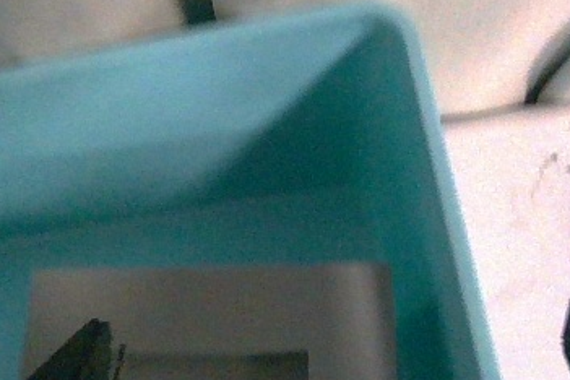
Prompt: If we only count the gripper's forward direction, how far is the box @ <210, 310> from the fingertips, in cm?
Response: Close to 4.7 centimetres.

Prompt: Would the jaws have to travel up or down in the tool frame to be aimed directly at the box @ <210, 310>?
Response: To aim directly at the box @ <210, 310>, the end effector must shift, in its own frame, down.

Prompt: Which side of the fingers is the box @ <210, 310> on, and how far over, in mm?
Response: For the box @ <210, 310>: 20 millimetres to the left.

